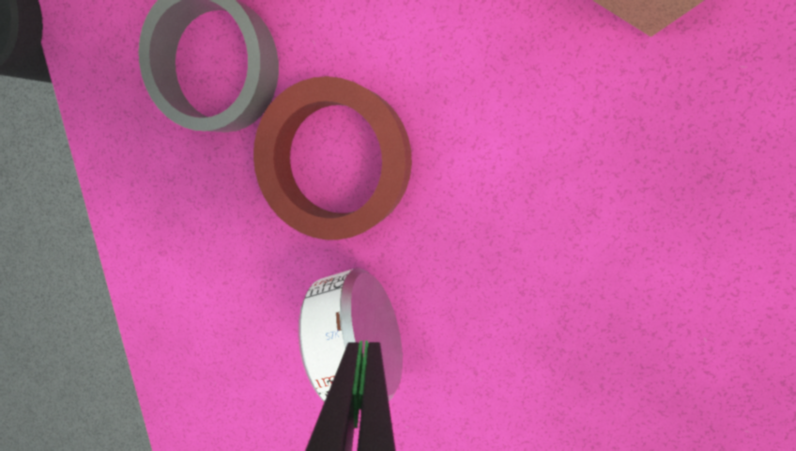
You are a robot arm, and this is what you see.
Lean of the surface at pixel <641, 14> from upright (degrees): 0
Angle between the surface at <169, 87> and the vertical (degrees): 0
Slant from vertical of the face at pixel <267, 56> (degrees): 0
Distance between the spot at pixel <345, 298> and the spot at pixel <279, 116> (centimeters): 13
